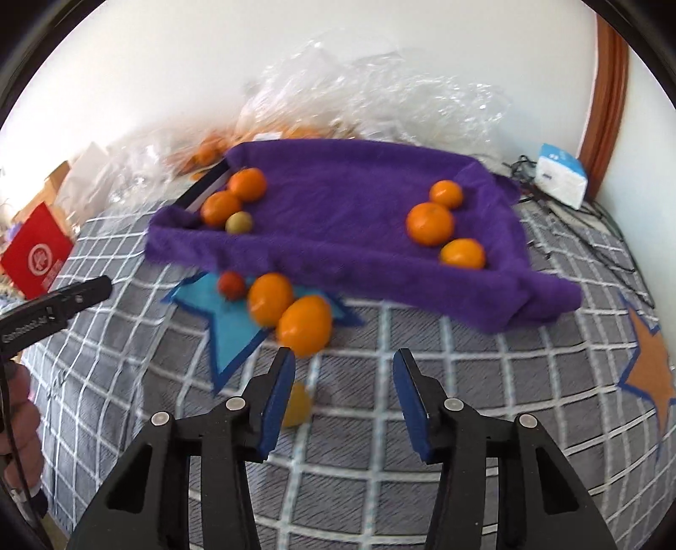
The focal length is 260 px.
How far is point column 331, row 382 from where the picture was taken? 15.0 cm
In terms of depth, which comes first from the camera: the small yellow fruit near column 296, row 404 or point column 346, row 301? the small yellow fruit near column 296, row 404
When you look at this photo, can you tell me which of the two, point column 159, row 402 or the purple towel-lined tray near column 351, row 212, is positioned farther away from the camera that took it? the purple towel-lined tray near column 351, row 212
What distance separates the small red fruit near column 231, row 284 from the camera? 17.9 cm
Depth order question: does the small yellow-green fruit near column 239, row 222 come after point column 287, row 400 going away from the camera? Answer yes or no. yes
